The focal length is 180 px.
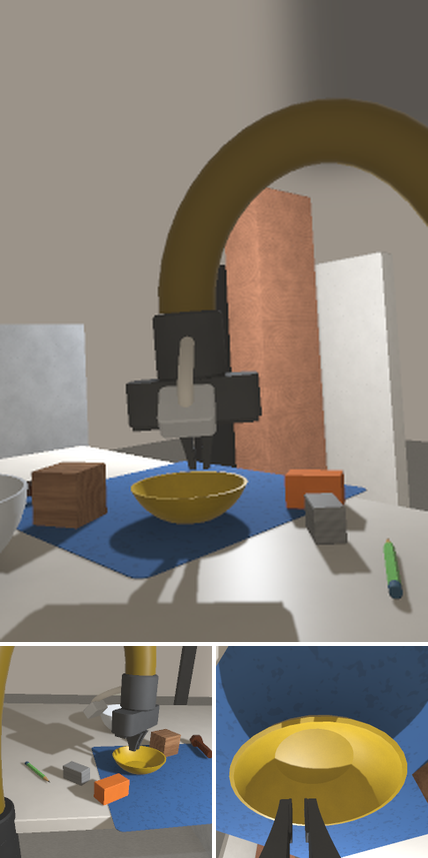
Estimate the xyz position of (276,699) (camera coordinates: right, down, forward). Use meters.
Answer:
(-0.030, -0.035, 0.119)

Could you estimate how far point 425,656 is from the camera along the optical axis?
0.366ft

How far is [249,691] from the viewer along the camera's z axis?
4.45 inches

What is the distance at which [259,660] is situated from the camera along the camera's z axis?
102mm

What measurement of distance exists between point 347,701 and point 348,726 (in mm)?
18

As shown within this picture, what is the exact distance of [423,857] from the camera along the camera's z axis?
14.40 inches

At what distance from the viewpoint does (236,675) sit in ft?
0.346

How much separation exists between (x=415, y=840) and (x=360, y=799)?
199 mm

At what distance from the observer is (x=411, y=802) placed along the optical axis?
22.0 centimetres

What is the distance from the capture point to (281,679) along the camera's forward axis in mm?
110

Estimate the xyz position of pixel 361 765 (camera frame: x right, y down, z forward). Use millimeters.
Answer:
(32, 11, 158)

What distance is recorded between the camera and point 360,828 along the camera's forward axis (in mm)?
262

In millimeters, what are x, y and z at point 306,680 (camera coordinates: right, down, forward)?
(-10, -44, 113)

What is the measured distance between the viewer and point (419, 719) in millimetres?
141
